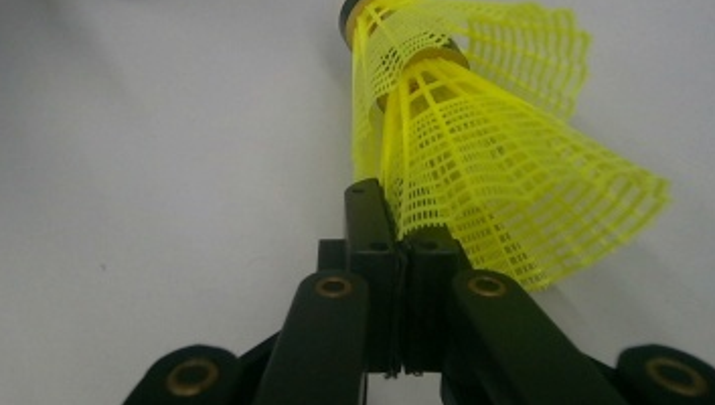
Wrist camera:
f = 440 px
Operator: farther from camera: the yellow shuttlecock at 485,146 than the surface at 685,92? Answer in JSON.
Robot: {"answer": false}
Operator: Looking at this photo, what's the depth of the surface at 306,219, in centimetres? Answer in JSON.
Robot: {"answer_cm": 14.0}
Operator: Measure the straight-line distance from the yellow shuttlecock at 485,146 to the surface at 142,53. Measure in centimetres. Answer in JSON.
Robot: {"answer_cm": 14.1}
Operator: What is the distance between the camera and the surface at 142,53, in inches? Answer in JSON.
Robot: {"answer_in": 6.5}
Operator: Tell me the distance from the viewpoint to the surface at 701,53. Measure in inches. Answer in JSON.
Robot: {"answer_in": 5.9}
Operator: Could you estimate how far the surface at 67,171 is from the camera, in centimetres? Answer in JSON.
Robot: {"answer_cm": 15.1}
